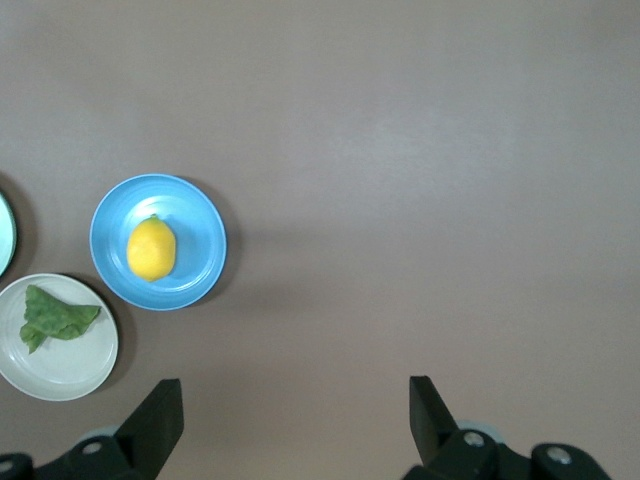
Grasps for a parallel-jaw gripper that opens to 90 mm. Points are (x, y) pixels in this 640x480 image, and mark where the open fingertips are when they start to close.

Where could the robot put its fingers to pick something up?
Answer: [[124, 249], [185, 250]]

